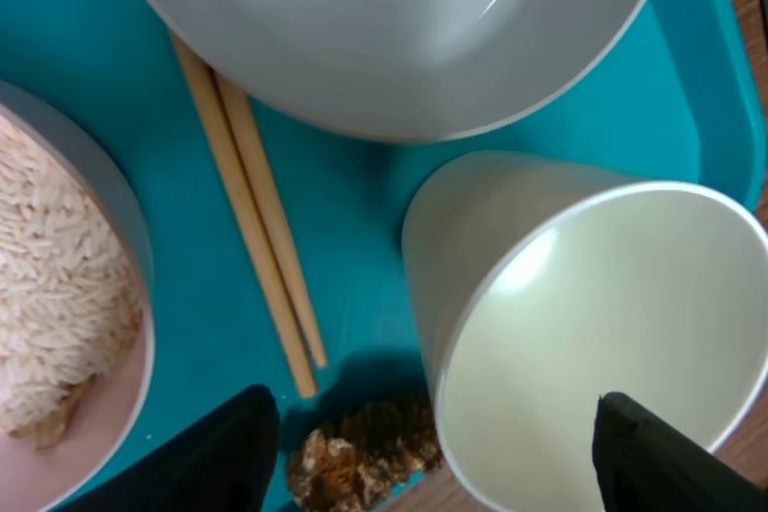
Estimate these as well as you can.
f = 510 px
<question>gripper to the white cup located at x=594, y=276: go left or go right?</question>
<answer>Right</answer>
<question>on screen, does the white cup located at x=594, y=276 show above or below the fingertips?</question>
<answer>Above</answer>
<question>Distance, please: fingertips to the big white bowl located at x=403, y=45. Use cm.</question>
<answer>Approximately 10.0 cm</answer>
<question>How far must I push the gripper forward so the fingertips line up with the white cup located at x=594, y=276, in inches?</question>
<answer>Approximately 2.6 in</answer>
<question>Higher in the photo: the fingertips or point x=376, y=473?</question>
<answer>The fingertips</answer>
